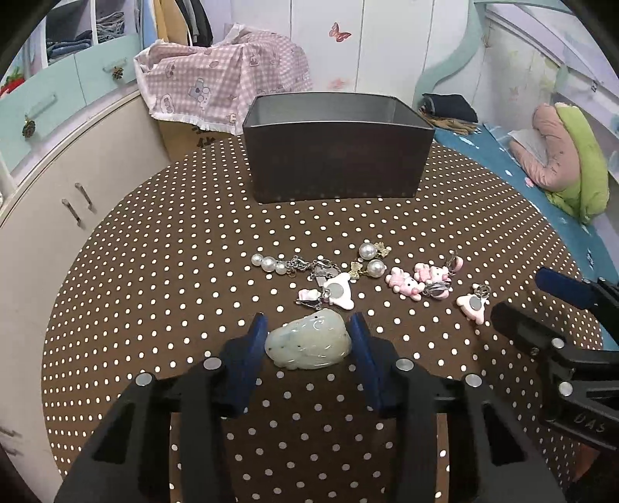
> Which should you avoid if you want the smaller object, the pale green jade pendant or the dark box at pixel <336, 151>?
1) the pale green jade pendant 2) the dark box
2
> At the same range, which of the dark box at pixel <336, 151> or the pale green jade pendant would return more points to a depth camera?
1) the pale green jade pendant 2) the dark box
2
